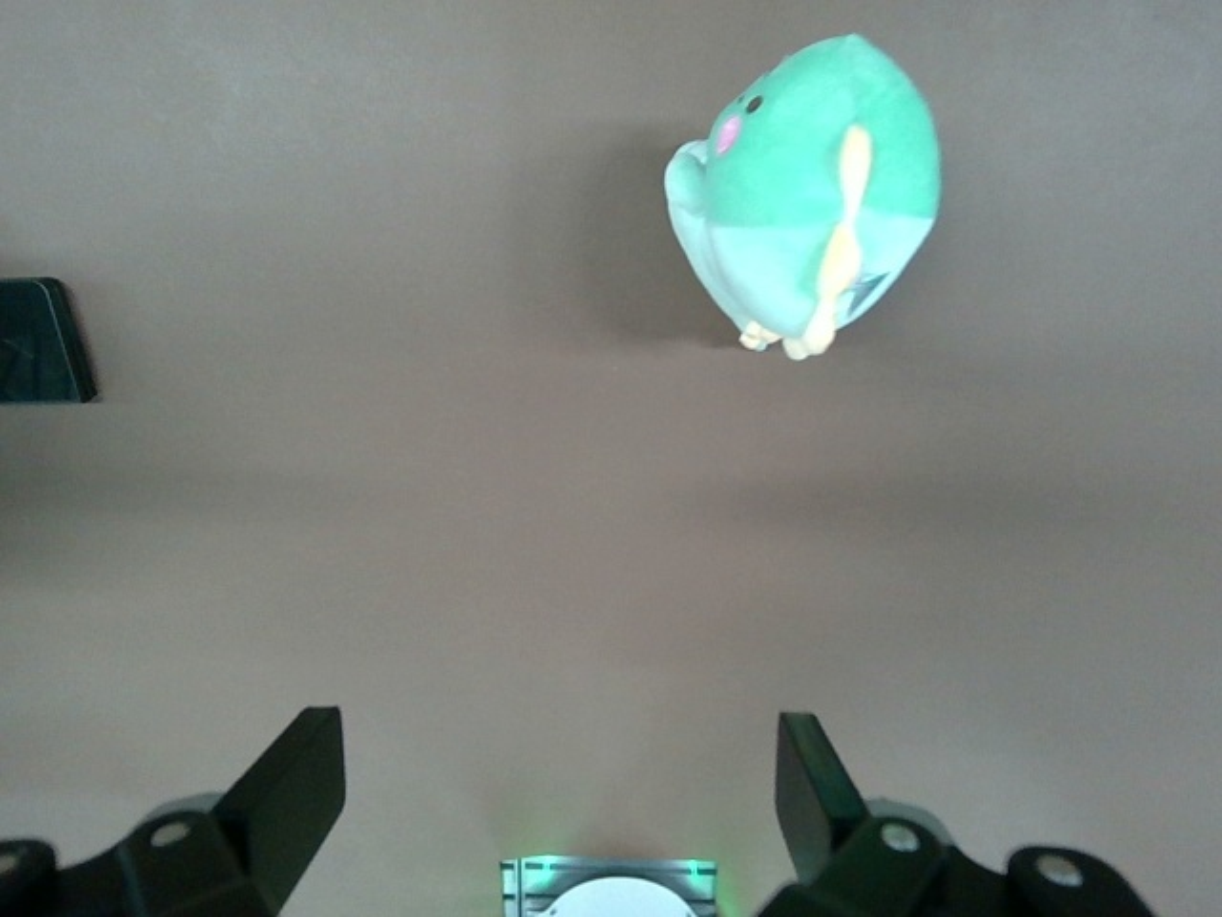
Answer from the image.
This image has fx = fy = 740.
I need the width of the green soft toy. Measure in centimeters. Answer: 10.6 centimetres
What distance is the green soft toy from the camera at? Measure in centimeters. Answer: 30.4 centimetres
